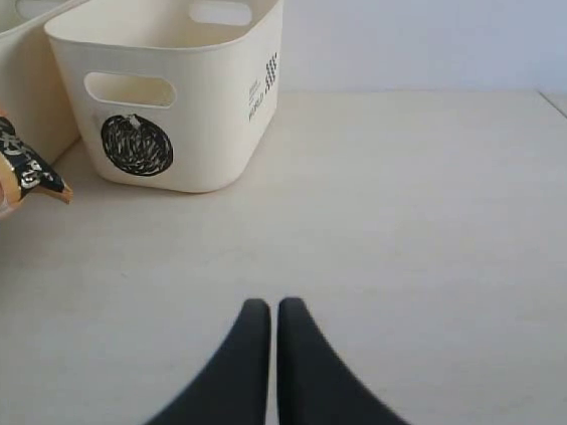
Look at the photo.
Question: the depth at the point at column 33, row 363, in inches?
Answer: 12.6 inches, roughly.

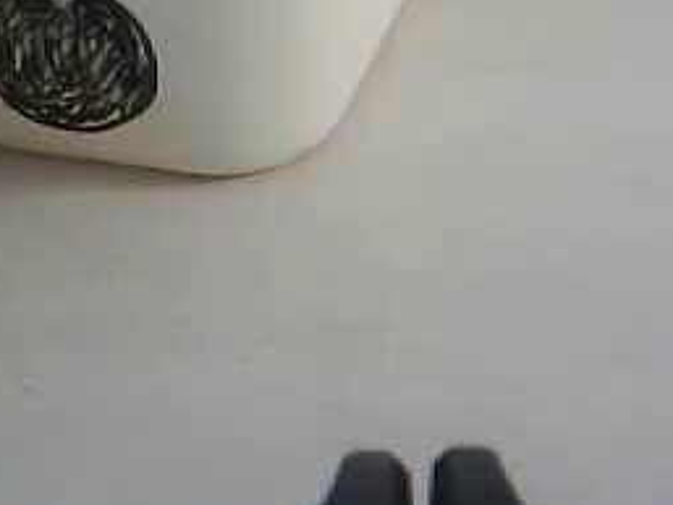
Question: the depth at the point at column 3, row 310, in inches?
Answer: 16.6 inches, roughly.

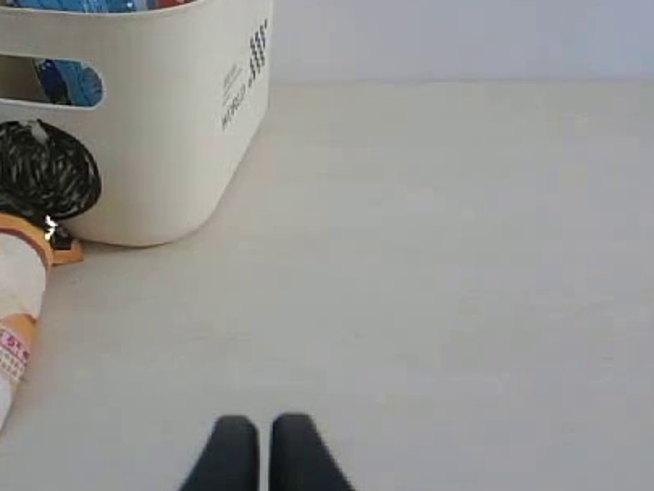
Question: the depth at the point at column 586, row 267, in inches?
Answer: 18.3 inches, roughly.

